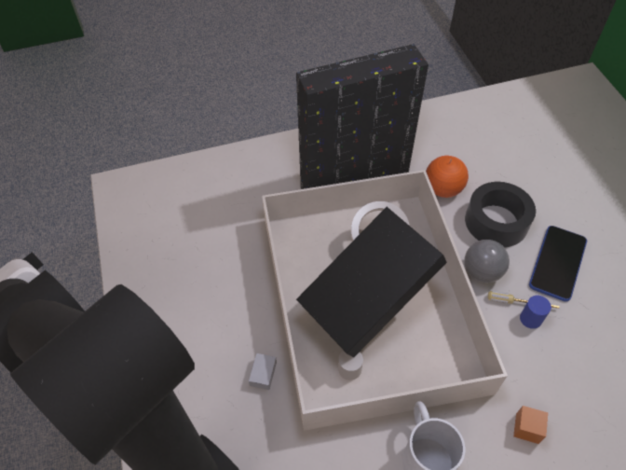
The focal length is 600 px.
closest to lens, the block at (x=531, y=424) or the phone at (x=558, y=263)	block
closest to lens, the cylinder at (x=349, y=366) or point (x=315, y=254)	cylinder at (x=349, y=366)
closest to lens, point (x=227, y=117) or point (x=428, y=191)	point (x=428, y=191)
